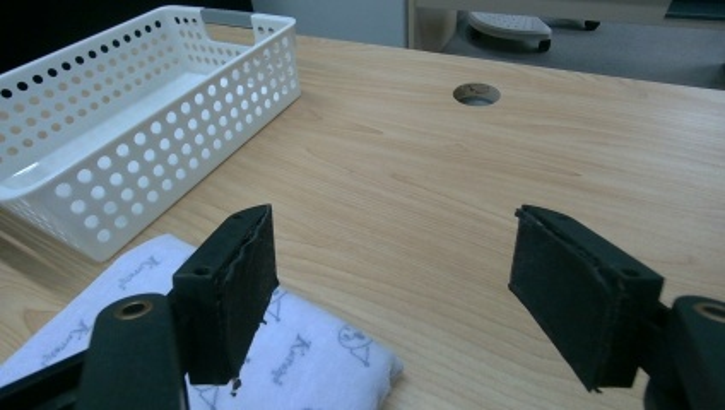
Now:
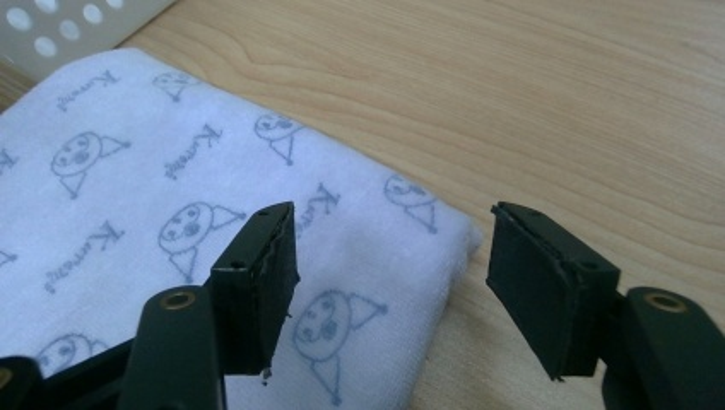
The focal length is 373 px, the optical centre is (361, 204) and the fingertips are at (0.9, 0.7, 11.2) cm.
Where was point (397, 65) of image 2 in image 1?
[350, 235]
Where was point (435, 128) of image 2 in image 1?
[376, 283]
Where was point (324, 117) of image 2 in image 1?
[300, 277]
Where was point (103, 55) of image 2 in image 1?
[148, 243]
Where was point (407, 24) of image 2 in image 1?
[357, 203]
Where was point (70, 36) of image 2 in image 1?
[121, 225]
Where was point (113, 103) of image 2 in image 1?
[158, 281]
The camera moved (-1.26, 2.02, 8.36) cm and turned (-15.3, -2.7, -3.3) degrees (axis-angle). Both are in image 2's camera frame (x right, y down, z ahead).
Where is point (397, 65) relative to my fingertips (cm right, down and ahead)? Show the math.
Match in image 1: (350, 235)
Lens distortion: small
With the camera's turn undone = (350, 235) rotated by (15.3, 2.7, 3.3) degrees = (369, 134)
Parallax in y = 134 - 65 = 69 px
Pixels from centre = 134 - 204 = -70 px
Depth = (focal length * move down - pixels from centre * move ahead) / parallax = (373 * 2.02 - (-70) * 8.36) / 69 = (753.46 - (-585.2)) / 69 = 1338.66 / 69 = 19.4 cm
Right of the camera = (x - centre x) * depth / focal length = (397 - 361) * 19.4 / 373 = 1.9 cm
Down from the camera = (y - centre y) * depth / focal length = (65 - 204) * 19.4 / 373 = -7.2 cm
Offset = (right, down, depth) - fingertips = (1.9, -7.2, 19.4) - (0.9, 0.7, 11.2) = (1.0, -7.9, 8.2) cm
If I closed now, would that point be between the fingertips? no
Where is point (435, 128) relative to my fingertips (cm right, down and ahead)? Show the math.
Match in image 1: (376, 283)
Lens distortion: small
With the camera's turn undone = (376, 283) rotated by (15.3, 2.7, 3.3) degrees = (392, 184)
Parallax in y = 184 - 128 = 56 px
Pixels from centre = 184 - 204 = -20 px
Depth = (focal length * move down - pixels from centre * move ahead) / parallax = (373 * 2.02 - (-20) * 8.36) / 56 = (753.46 - (-167.2)) / 56 = 920.66 / 56 = 16.4 cm
Right of the camera = (x - centre x) * depth / focal length = (435 - 361) * 16.4 / 373 = 3.3 cm
Down from the camera = (y - centre y) * depth / focal length = (128 - 204) * 16.4 / 373 = -3.3 cm
Offset = (right, down, depth) - fingertips = (3.3, -3.3, 16.4) - (0.9, 0.7, 11.2) = (2.4, -4.0, 5.2) cm
If I closed now, would that point be between the fingertips? no
